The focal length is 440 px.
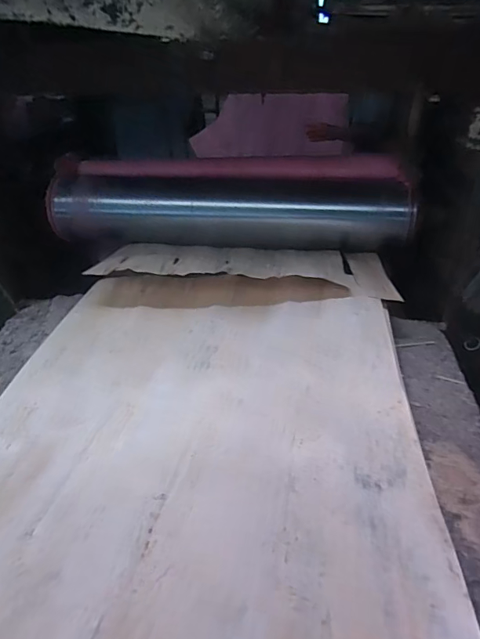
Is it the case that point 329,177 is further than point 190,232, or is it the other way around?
point 190,232

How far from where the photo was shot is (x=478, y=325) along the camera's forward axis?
1216mm

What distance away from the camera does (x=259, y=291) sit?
48.47 inches

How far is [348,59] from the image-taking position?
3.768ft

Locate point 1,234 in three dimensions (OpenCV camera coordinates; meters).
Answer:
(-0.745, -0.265, 1.385)

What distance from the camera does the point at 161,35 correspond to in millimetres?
1055

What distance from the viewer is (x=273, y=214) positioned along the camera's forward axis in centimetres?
134.8

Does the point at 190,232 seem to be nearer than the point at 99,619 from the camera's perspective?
No

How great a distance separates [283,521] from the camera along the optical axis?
559 mm

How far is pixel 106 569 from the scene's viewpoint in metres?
0.538

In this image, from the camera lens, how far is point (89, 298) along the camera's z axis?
1.278m

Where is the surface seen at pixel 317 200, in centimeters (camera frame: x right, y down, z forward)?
(22.6, -35.1, 130.2)

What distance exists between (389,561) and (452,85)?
1.113m

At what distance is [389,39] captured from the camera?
1.099m

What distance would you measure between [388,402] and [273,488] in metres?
0.266

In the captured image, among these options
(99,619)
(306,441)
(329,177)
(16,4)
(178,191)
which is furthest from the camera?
(178,191)

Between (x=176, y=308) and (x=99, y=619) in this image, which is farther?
(x=176, y=308)

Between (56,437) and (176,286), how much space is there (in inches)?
23.32

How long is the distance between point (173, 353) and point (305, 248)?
60.8 cm

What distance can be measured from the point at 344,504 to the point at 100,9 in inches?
44.03

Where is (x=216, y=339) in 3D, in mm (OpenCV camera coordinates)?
(-58, 48, 1073)

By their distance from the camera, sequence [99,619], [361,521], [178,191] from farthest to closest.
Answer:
1. [178,191]
2. [361,521]
3. [99,619]

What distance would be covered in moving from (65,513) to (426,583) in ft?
1.653
